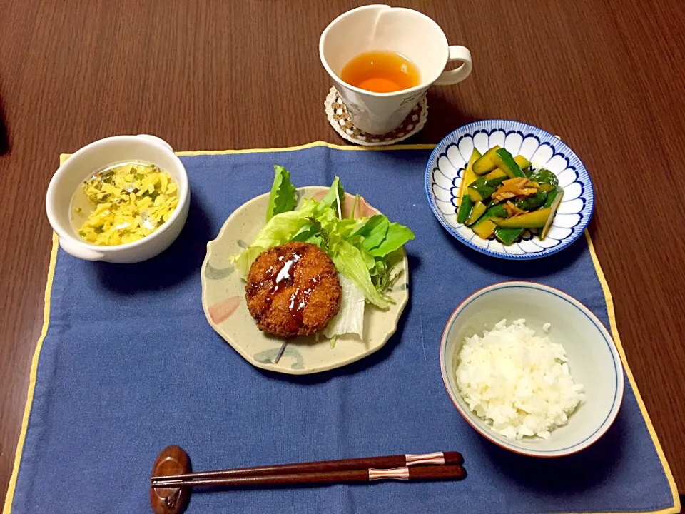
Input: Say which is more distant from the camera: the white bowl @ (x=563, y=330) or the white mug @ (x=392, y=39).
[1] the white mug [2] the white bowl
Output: 1
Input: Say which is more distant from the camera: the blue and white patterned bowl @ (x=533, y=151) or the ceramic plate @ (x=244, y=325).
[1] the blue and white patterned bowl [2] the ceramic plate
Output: 1
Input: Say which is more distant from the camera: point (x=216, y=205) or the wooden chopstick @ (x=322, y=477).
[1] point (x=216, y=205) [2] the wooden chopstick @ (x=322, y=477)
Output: 1
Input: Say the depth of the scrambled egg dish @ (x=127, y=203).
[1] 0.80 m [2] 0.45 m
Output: 2
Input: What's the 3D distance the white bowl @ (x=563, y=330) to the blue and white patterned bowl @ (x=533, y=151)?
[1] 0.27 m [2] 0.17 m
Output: 2
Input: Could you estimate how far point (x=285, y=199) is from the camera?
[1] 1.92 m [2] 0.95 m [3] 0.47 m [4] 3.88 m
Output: 3
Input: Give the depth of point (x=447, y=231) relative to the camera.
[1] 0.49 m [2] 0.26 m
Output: 1
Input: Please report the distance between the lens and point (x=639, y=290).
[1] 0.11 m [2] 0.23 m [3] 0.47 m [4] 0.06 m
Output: 3
